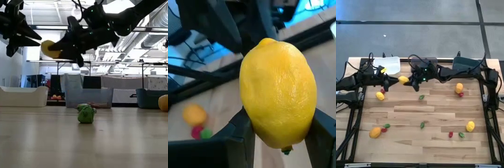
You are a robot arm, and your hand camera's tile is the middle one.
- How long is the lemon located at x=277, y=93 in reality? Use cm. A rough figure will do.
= 6
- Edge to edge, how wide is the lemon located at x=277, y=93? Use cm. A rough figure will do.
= 4
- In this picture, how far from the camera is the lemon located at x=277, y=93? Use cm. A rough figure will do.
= 7
